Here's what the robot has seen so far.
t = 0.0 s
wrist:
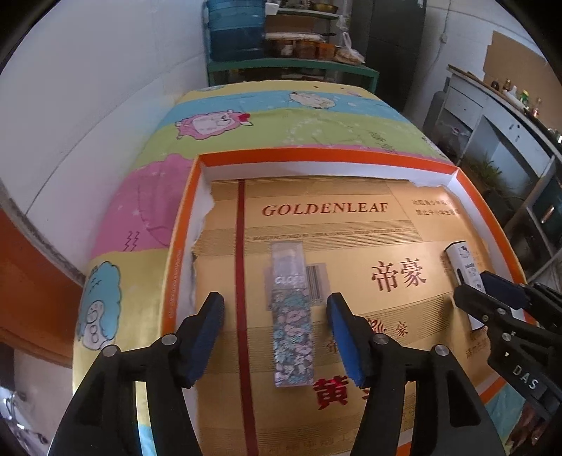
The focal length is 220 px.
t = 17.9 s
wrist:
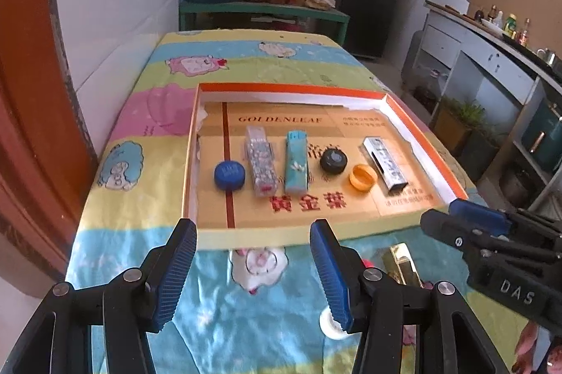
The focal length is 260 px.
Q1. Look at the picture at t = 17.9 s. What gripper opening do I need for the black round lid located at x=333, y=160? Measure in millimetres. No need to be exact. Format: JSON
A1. {"answer_mm": 31}

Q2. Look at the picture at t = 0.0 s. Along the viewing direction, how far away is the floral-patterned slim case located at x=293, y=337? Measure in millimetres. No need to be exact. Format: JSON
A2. {"answer_mm": 98}

